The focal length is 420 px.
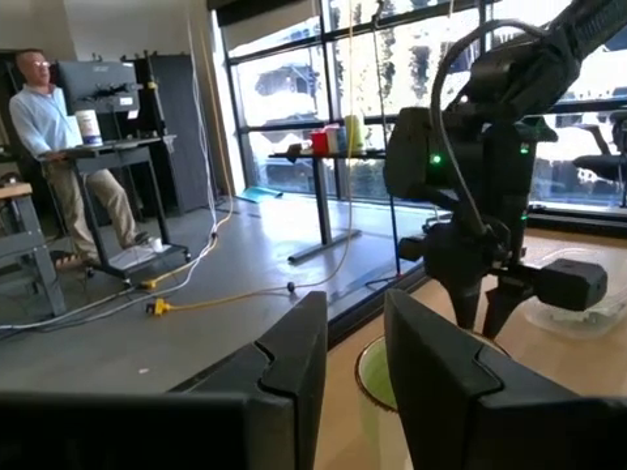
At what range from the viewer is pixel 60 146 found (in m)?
2.78

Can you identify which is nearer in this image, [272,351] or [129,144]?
[272,351]

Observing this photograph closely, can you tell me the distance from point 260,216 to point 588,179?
2.93 m

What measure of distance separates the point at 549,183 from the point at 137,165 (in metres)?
3.17

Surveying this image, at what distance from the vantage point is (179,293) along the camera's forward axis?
9.340ft

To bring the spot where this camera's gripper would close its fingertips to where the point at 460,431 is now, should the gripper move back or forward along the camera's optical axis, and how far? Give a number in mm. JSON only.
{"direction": "back", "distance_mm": 45}

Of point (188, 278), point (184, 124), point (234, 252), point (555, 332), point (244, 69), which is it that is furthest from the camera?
point (244, 69)

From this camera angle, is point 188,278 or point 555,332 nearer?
point 555,332

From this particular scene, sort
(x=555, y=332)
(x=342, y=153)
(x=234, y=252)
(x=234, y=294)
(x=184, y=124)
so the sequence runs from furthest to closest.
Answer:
(x=184, y=124) → (x=234, y=252) → (x=234, y=294) → (x=342, y=153) → (x=555, y=332)

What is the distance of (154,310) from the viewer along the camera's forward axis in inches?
102.05

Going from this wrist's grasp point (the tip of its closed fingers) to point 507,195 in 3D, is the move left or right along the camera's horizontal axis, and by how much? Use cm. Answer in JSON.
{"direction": "right", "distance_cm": 16.1}

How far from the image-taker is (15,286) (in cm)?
292.7

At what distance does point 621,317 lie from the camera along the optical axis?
43.3 centimetres

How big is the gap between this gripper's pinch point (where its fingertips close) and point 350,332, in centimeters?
37.1

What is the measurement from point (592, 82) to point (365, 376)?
10.466ft

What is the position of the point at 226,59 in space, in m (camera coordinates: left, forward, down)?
(1.037, 5.059, -2.099)

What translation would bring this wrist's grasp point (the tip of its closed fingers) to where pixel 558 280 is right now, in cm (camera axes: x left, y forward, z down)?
(-19.3, 23.8, 1.7)

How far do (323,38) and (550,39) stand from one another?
4.12 m

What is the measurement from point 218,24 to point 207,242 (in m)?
2.85

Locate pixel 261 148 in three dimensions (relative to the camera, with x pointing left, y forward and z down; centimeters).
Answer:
(61.8, 508.3, -104.0)

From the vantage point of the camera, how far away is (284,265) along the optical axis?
10.097 ft

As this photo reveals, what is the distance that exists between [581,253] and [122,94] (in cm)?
310.3

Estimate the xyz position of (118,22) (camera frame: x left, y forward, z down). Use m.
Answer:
(2.115, 4.578, -2.299)

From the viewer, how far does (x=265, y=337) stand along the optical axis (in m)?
0.08

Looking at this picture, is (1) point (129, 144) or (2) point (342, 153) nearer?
(2) point (342, 153)

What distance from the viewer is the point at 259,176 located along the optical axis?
5.25 metres

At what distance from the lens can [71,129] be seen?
2776 millimetres
